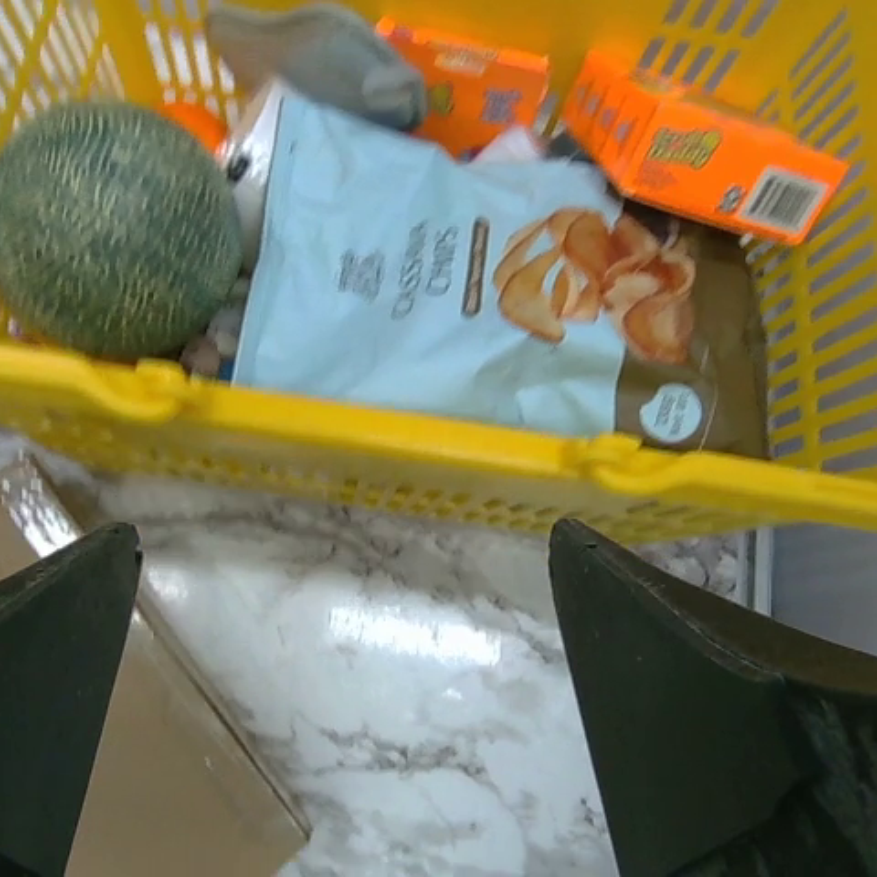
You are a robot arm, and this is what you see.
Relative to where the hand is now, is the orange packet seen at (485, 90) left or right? Right, judging by the image.
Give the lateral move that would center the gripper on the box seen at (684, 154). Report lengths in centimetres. Should be 15.9 cm to the right.
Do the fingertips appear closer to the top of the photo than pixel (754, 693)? Yes.
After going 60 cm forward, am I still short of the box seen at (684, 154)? No.
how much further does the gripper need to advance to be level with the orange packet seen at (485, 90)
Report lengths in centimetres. The orange packet seen at (485, 90) is 34.4 cm ahead.
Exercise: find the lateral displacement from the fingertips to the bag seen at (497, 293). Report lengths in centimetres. I'd say 6.8 cm to the right.
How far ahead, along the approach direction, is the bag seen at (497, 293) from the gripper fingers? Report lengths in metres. 0.192 m more.
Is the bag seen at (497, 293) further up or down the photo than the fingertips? The bag seen at (497, 293) is further up in the photo.
